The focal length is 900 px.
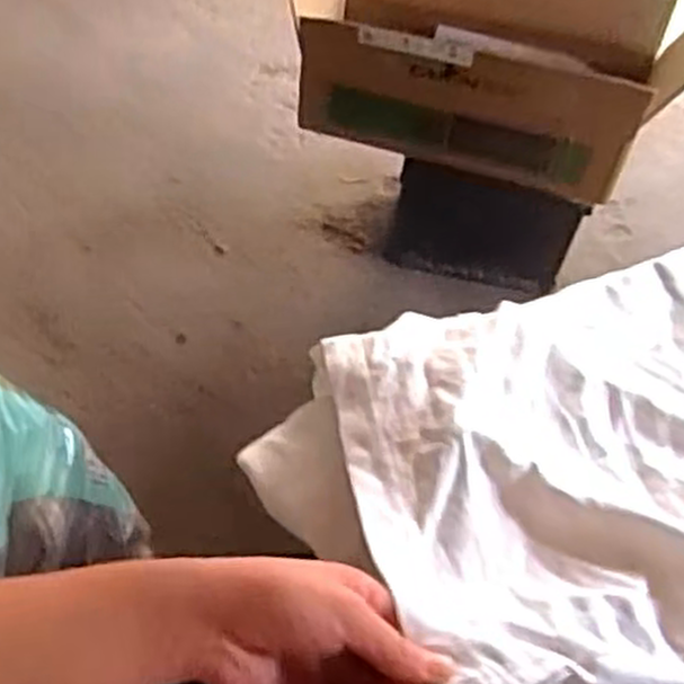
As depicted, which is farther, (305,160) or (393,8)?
(305,160)

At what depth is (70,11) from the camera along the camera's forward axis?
5.351 ft

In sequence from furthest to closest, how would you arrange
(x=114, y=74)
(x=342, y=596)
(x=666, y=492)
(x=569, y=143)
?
(x=114, y=74)
(x=569, y=143)
(x=666, y=492)
(x=342, y=596)

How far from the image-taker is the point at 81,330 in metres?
1.162

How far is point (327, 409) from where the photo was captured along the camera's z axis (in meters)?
0.599

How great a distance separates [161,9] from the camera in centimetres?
161.4

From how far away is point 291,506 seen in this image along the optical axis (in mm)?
554

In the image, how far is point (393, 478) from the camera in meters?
0.530

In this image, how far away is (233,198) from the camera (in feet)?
4.324

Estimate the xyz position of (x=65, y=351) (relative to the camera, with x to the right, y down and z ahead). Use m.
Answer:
(-0.363, 0.011, 1.142)

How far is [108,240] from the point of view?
4.154 feet

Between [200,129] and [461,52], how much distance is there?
549 millimetres

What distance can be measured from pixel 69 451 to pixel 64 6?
110.1cm

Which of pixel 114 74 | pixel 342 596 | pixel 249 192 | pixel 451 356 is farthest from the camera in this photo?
pixel 114 74

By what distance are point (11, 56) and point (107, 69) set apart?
176 mm

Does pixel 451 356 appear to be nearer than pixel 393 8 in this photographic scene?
Yes

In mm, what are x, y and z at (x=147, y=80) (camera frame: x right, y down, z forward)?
(-332, -443, 1509)

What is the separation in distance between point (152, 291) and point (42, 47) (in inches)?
24.66

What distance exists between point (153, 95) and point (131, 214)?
289mm

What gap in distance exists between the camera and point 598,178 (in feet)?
3.462

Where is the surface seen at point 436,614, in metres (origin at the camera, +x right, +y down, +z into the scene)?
(0.045, 0.134, 0.449)

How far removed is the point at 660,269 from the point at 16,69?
1.211 metres

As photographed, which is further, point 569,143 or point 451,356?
point 569,143
